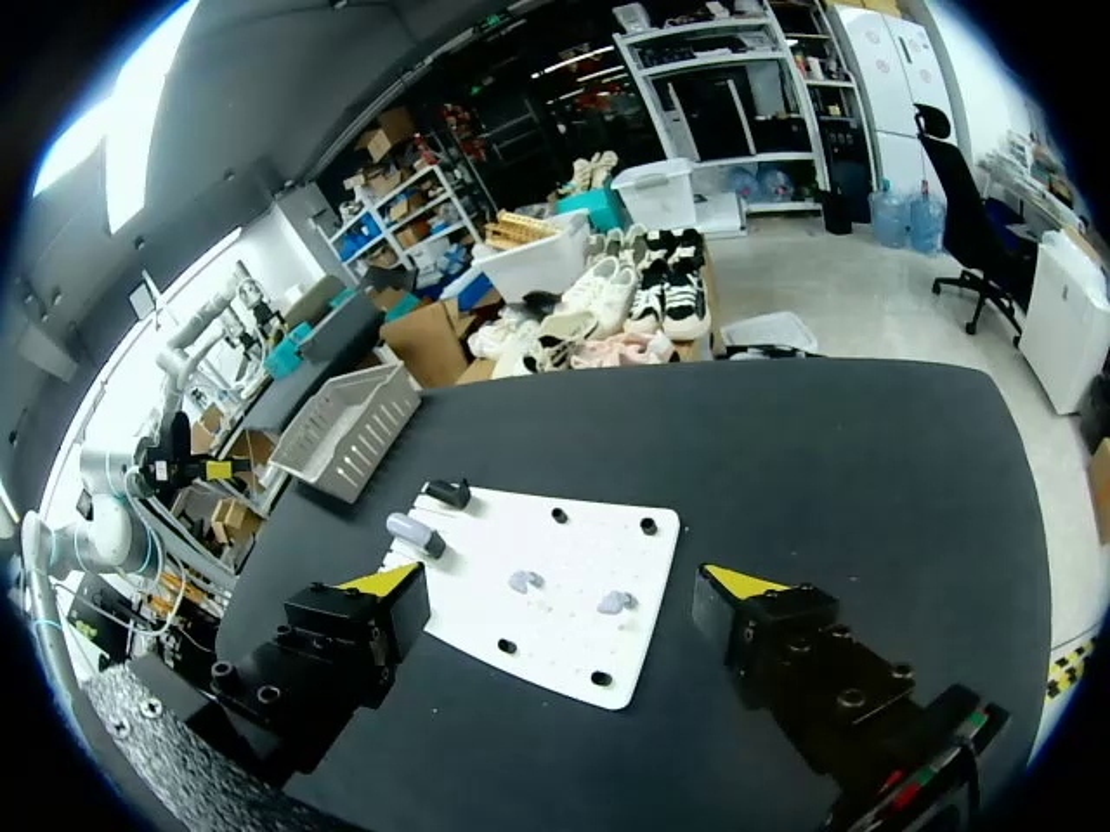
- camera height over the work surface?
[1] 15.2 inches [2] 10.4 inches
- [2] 10.4 inches
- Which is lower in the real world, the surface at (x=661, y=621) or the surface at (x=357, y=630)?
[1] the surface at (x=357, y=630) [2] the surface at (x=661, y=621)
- [2] the surface at (x=661, y=621)
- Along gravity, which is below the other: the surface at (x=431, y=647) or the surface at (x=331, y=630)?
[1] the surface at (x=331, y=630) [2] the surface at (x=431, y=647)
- [2] the surface at (x=431, y=647)
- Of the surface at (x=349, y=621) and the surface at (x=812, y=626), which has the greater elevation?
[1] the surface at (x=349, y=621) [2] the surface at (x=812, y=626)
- [1] the surface at (x=349, y=621)
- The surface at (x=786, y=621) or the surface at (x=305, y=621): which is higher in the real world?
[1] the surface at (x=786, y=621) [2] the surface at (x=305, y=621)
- [2] the surface at (x=305, y=621)
